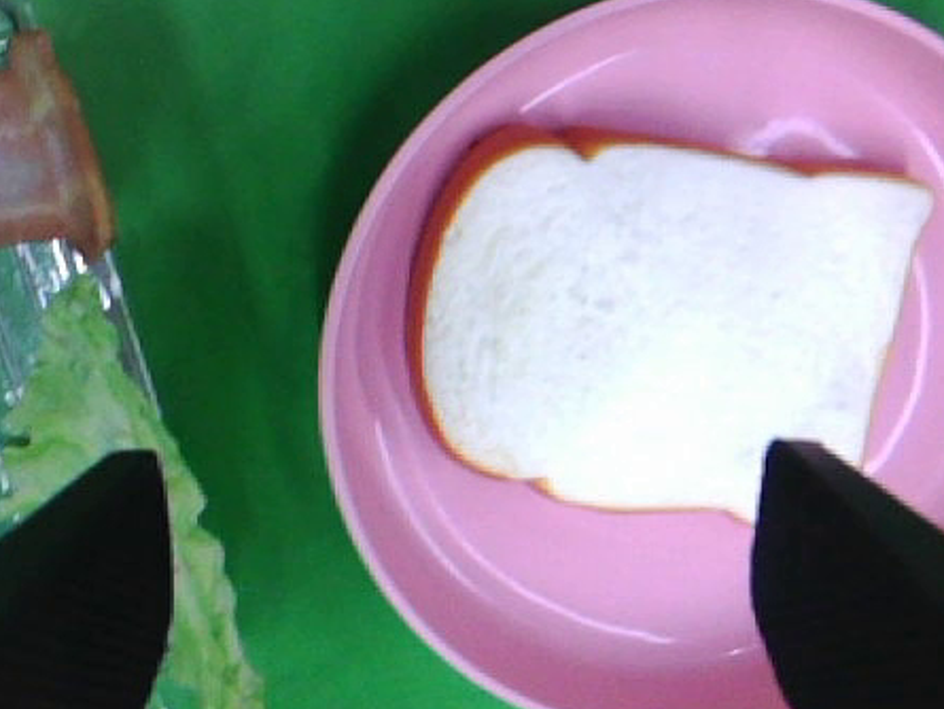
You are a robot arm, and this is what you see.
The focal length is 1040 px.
As pictured, is the white bread slice to the right or the left of the gripper fingers?

Right

Which lateral direction increases the gripper's distance from the lettuce?

Right

